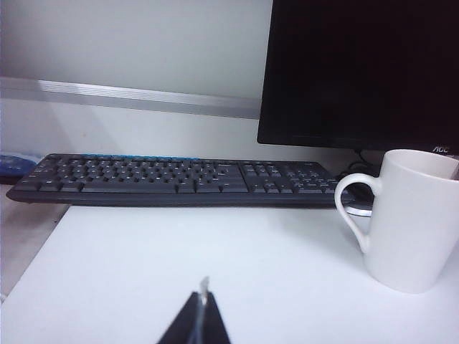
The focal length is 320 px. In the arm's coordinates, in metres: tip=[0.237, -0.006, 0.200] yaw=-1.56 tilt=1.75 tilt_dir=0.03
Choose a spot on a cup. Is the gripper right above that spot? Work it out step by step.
Cup: pixel (416, 222)
Spot straight below the gripper: below the image
Error right in the image ≈ 0.174 m
Error up in the image ≈ 0.181 m
Image right, in the arm's axes = (cos(yaw), sin(yaw)) = (cos(-1.56), sin(-1.56)) = (0.011, -1.000)
Image up, in the arm's axes = (-sin(yaw), cos(yaw)) = (1.000, 0.011)
Move = error right · image right + error up · image up = 0.174 · (0.011, -1.000) + 0.181 · (1.000, 0.011) = (0.183, -0.172) m
New position = tip + move = (0.237, -0.006) + (0.183, -0.172) = (0.420, -0.178) m
Length of the move = √(0.183² + (-0.172)²) = 0.251 m
Lined up (within 0.02 m)? 0.251 ≥ 0.02, so no
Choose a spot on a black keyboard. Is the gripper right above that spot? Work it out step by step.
Black keyboard: pixel (178, 179)
Spot straight below the gripper: below the image
Error right in the image ≈ -0.059 m
Error up in the image ≈ 0.337 m
Image right, in the arm's axes = (cos(yaw), sin(yaw)) = (cos(-1.56), sin(-1.56)) = (0.011, -1.000)
Image up, in the arm's axes = (-sin(yaw), cos(yaw)) = (1.000, 0.011)
Move = error right · image right + error up · image up = -0.059 · (0.011, -1.000) + 0.337 · (1.000, 0.011) = (0.336, 0.063) m
New position = tip + move = (0.237, -0.006) + (0.336, 0.063) = (0.573, 0.057) m
Length of the move = √(0.336² + 0.063²) = 0.342 m
Lined up (within 0.02 m)? 0.342 ≥ 0.02, so no
